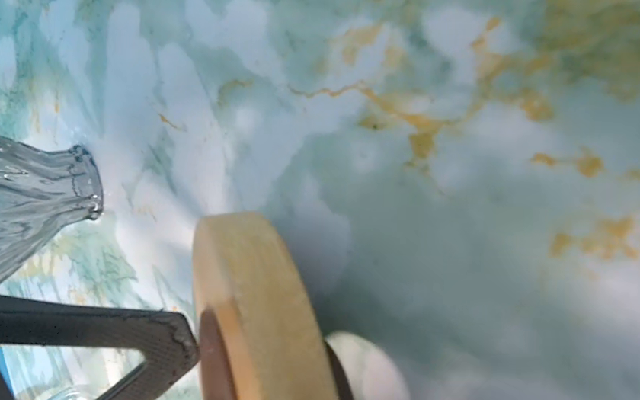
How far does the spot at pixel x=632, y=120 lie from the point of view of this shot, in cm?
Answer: Roughly 7 cm from the viewpoint.
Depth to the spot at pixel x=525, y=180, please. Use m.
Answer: 0.08 m or so.
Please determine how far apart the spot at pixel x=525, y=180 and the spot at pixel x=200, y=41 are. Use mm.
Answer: approx 98 mm
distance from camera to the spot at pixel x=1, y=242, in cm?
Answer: Somewhere near 19 cm.
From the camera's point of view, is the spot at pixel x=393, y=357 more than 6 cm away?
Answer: yes
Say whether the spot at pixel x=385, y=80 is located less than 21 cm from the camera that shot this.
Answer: yes
